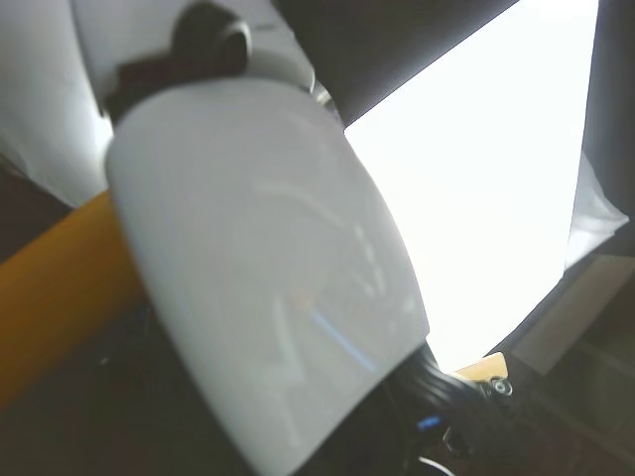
Between pixel (605, 81) and pixel (587, 454), how much farther out is the latter, in meters? Return JSON.

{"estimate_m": 1.10}

What depth would a depth sensor at the camera report for pixel (591, 293), in meters? Return JSON.

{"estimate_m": 1.78}

In this picture, how far from the camera is pixel (581, 199), in meters? Return JSON.

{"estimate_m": 0.56}

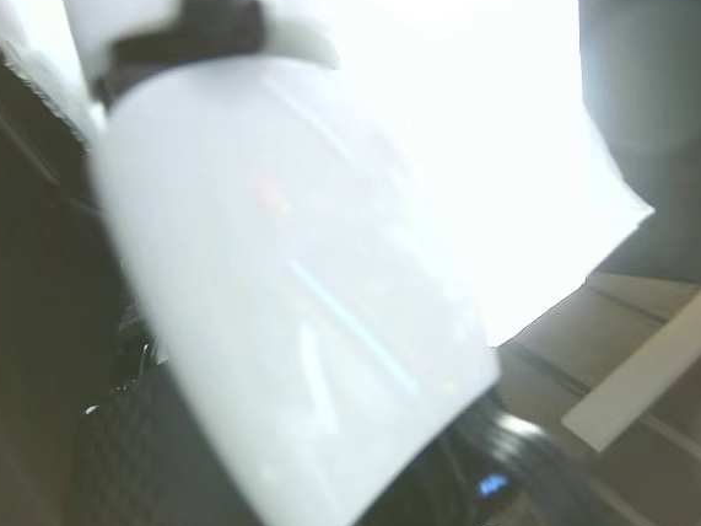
What depth would a depth sensor at the camera report for pixel (535, 210), in meters? Return JSON.

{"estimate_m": 0.59}

In this picture, how far from the camera is pixel (599, 191), in meters? Return JSON.

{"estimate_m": 0.62}

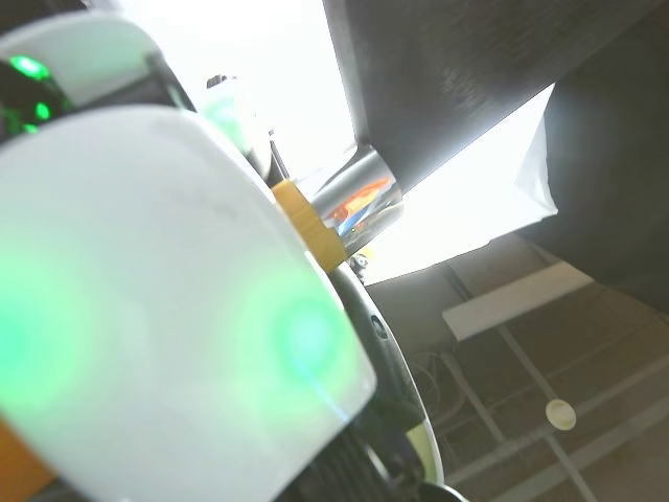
What depth would a depth sensor at the camera report for pixel (436, 375), in meters? Return JSON.

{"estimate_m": 2.04}

In this picture, how far from the camera is pixel (423, 315), in meters? Return JSON.

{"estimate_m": 2.04}

